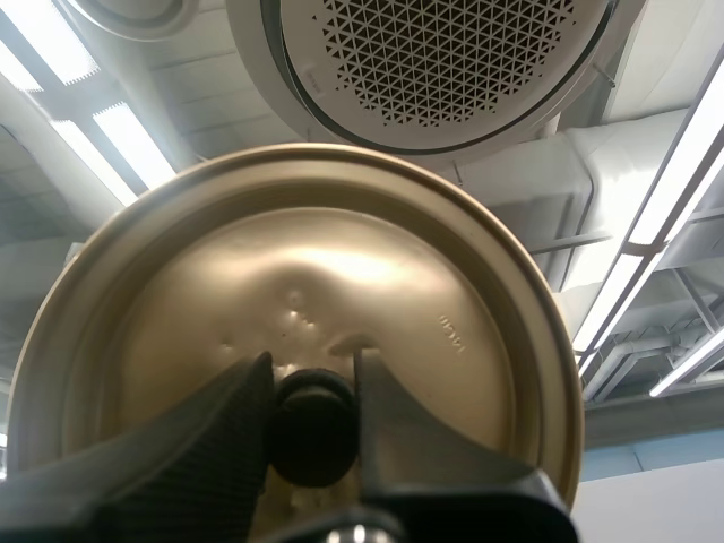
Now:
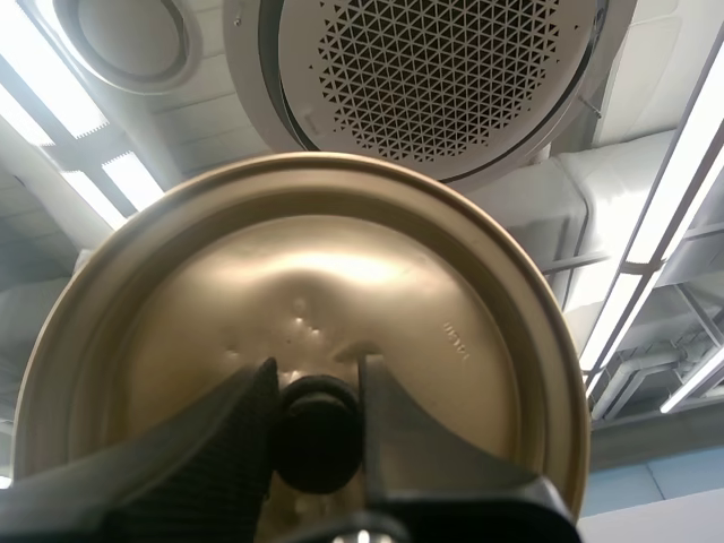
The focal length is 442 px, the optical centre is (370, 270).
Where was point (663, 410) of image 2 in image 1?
[652, 393]
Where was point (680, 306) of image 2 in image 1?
[677, 291]
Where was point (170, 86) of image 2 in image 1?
[165, 33]
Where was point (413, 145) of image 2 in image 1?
[418, 108]
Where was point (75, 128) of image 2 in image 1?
[64, 73]
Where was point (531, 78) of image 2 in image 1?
[545, 41]
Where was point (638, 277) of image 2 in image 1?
[639, 259]
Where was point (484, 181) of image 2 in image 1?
[490, 151]
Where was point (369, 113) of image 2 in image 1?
[373, 72]
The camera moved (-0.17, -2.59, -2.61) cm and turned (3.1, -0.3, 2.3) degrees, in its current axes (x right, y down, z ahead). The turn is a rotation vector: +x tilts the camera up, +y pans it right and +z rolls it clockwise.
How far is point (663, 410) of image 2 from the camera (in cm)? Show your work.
In image 1: (652, 393)
Lens distortion: small
Without the rotation = (652, 393) rotated by (-3.1, 0.3, -2.3) degrees = (665, 408)
Disparity in x = 665 − 663 = 2 px, too small to triangulate
Depth ≈ 408.3 cm
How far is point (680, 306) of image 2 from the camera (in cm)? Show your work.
In image 1: (677, 291)
Lens distortion: small
Without the rotation = (677, 291) rotated by (-3.1, 0.3, -2.3) degrees = (683, 303)
Disparity in x = 683 − 680 = 3 px, too small to triangulate
Depth ≈ 324.2 cm
